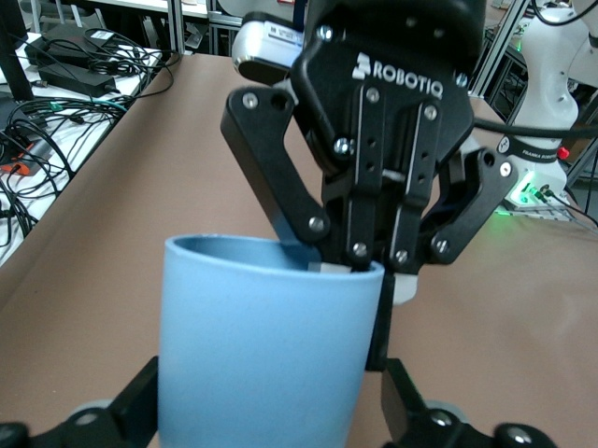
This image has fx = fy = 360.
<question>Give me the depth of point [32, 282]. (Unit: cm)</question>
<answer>Maybe 54.6cm.</answer>
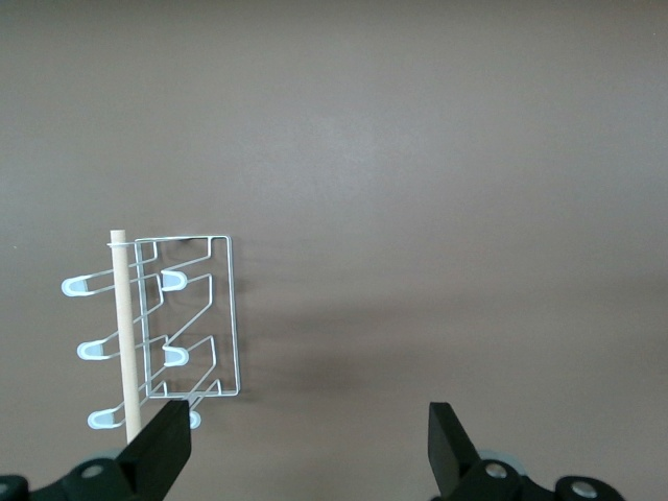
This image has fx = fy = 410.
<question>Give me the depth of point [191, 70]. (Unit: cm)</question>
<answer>Maybe 54.2cm.</answer>
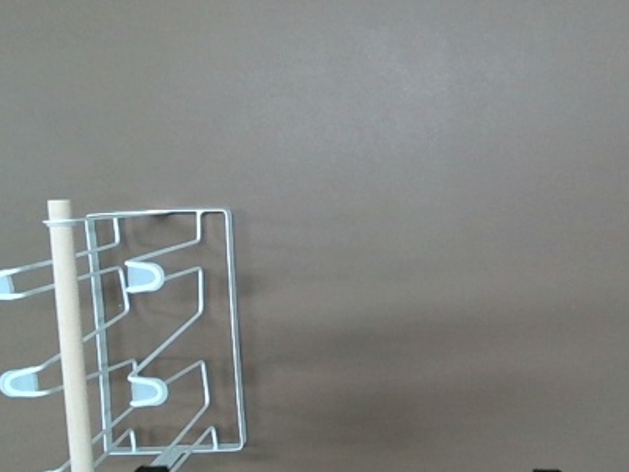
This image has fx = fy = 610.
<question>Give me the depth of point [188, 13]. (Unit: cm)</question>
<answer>Maybe 56.4cm.</answer>
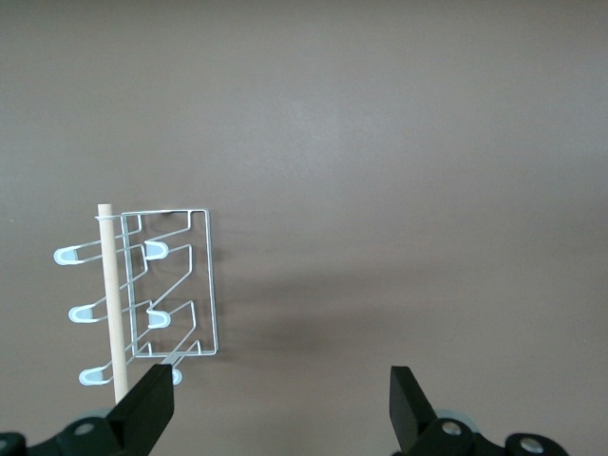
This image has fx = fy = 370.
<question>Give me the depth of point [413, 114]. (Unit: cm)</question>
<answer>Maybe 54.0cm.</answer>
